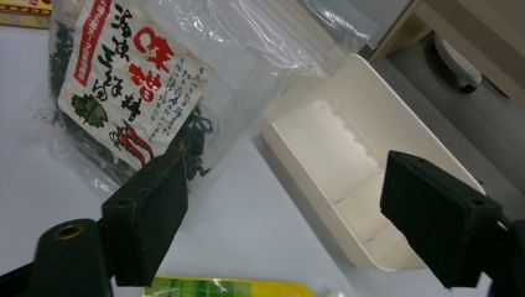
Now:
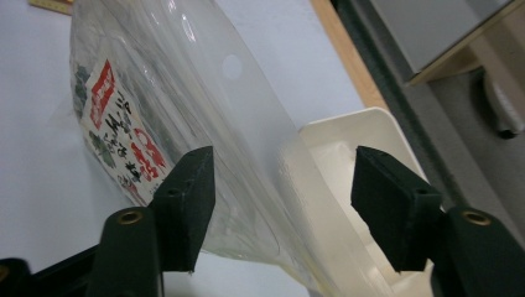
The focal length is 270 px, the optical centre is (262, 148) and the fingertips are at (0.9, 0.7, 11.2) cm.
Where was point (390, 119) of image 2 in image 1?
[371, 70]
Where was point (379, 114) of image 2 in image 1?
[358, 64]
